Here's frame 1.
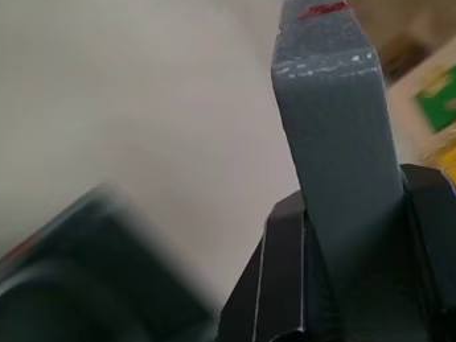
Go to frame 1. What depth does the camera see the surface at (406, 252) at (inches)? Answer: around 3.0 inches
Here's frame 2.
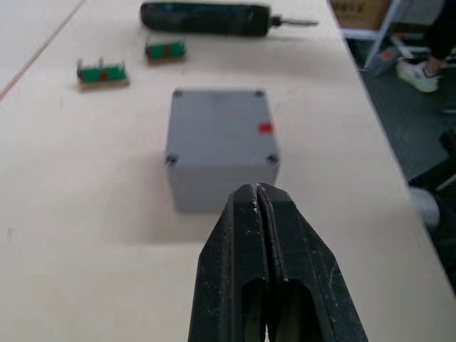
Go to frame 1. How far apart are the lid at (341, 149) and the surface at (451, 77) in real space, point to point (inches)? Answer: around 16.3 inches
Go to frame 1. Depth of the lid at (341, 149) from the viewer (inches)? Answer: around 2.8 inches
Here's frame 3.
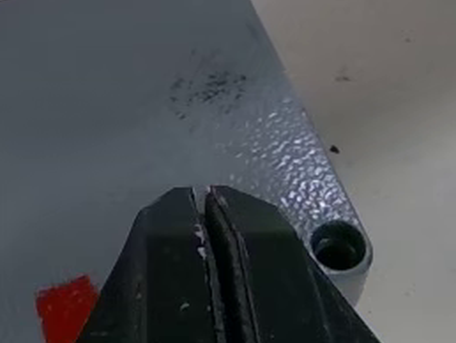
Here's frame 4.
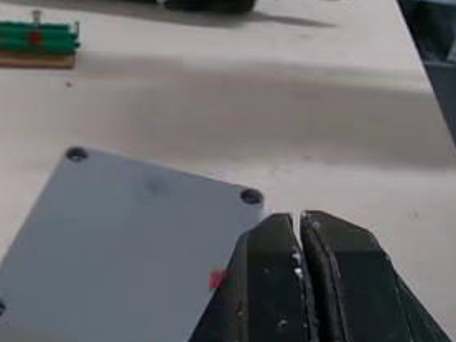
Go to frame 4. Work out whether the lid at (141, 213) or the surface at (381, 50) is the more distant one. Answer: the surface at (381, 50)
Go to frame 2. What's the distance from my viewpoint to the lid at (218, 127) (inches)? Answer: around 7.5 inches
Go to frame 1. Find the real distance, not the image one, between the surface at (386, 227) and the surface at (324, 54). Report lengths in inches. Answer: around 1.1 inches
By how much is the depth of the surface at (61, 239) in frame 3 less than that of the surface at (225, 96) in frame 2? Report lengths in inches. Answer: 4.2 inches
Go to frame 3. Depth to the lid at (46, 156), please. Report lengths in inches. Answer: around 4.3 inches
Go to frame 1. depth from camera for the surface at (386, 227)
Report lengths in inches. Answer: around 2.9 inches
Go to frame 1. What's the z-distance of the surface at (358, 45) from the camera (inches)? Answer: around 2.8 inches
